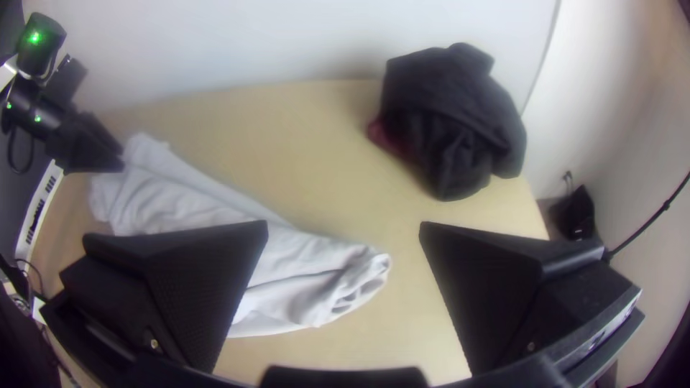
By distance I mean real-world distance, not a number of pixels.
- The point at column 177, row 49 is how far from the point at column 289, row 240?
- 692 mm.
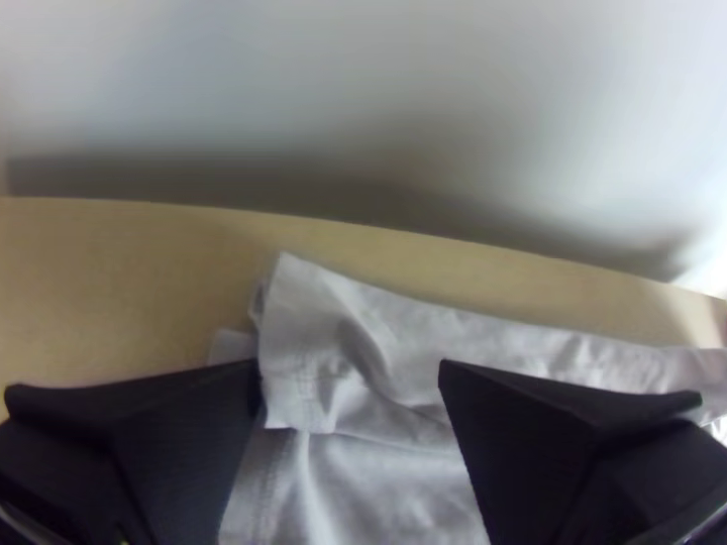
- The point at column 401, row 295 is how far from the point at column 523, row 128?
- 205 mm.
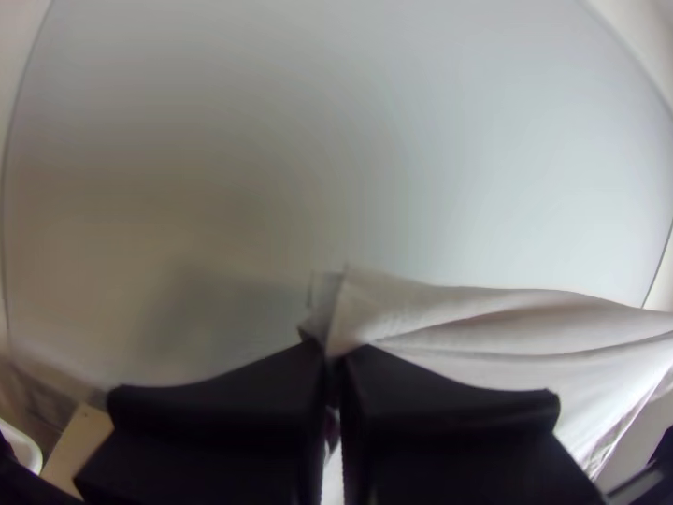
- The point at column 314, row 156 is how far from the point at column 536, row 109?
- 288 mm.
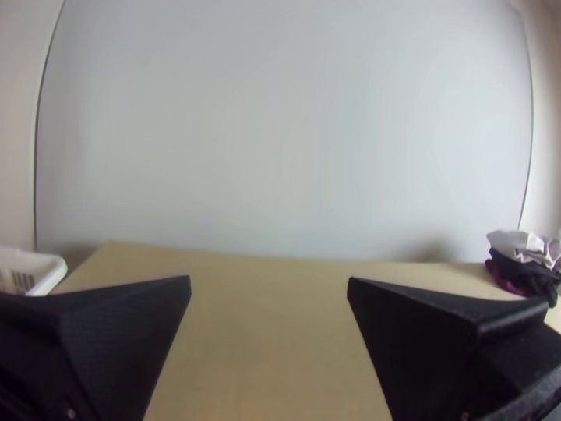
- The point at column 171, row 296 is how far from the point at column 112, row 196?
- 658 mm.
